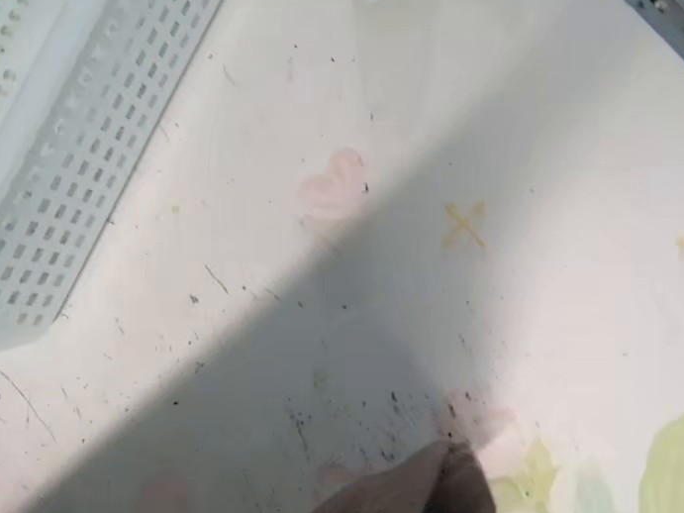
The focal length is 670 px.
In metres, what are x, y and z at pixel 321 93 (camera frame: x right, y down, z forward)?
(-0.007, -0.074, 0.350)

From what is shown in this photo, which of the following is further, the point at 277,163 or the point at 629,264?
the point at 277,163

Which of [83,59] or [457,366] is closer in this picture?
[83,59]

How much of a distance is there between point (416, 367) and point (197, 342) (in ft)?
0.37

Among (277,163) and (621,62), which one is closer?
(621,62)

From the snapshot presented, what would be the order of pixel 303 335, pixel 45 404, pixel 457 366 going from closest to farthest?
1. pixel 457 366
2. pixel 303 335
3. pixel 45 404

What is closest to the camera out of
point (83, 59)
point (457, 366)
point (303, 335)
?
point (83, 59)

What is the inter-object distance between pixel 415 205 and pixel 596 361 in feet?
0.35

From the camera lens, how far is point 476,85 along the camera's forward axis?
324 mm

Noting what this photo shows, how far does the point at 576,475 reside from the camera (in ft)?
0.89

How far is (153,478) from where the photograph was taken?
33.5 centimetres

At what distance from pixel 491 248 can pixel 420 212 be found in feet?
0.12

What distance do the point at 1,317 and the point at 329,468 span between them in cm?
15.9

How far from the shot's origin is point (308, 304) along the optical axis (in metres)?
0.33

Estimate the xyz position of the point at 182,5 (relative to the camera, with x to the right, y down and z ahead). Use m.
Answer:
(-0.069, -0.104, 0.330)

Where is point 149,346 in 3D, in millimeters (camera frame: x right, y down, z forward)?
(-95, 45, 351)

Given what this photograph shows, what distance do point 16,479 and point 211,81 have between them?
0.22 metres

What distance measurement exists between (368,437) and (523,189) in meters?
0.13

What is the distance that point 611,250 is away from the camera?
287 millimetres

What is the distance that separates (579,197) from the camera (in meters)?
0.30

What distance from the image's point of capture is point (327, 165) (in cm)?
34.0

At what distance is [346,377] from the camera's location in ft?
1.03

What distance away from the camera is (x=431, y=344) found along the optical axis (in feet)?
1.00
